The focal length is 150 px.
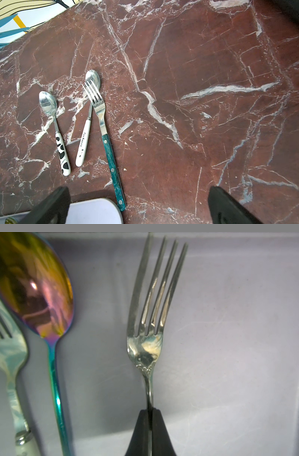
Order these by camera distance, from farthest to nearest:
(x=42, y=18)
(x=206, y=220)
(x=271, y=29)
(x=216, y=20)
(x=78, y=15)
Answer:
(x=42, y=18)
(x=78, y=15)
(x=216, y=20)
(x=271, y=29)
(x=206, y=220)

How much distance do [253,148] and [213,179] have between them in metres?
0.066

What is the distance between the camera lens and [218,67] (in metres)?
0.247

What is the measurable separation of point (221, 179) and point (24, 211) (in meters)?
0.367

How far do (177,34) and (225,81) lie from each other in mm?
118

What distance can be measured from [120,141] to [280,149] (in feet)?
0.741

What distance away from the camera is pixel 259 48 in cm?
23.9

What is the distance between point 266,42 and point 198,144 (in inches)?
6.96

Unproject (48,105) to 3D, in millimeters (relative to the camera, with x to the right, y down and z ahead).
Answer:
(-219, -13, 304)

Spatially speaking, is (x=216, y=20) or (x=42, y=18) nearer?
(x=216, y=20)

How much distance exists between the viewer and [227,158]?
217 mm

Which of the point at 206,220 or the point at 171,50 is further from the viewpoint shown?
the point at 171,50

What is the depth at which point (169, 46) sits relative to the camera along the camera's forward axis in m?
0.278

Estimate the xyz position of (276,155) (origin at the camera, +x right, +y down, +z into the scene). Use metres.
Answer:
(0.161, 0.052, 0.205)

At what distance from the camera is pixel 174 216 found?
0.216 meters

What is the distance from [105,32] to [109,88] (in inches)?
5.19

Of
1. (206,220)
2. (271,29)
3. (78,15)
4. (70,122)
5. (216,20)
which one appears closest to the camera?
(206,220)

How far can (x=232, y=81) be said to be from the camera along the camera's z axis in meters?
0.238

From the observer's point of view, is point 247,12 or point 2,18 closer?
point 247,12

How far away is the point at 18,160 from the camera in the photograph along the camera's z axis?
0.311 meters

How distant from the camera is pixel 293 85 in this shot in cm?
21.7

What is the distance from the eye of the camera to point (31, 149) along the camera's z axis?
309mm

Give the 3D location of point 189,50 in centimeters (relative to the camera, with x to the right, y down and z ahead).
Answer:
(6.9, -10.2, 26.6)
